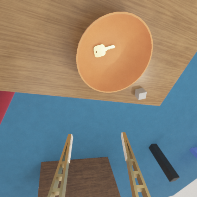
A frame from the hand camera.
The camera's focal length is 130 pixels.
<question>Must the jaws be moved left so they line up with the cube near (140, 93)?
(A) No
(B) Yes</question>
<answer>(A) No</answer>
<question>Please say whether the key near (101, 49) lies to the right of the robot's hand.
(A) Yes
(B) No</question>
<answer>(A) Yes</answer>
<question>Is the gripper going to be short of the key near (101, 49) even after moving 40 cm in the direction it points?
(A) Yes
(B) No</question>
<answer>(B) No</answer>
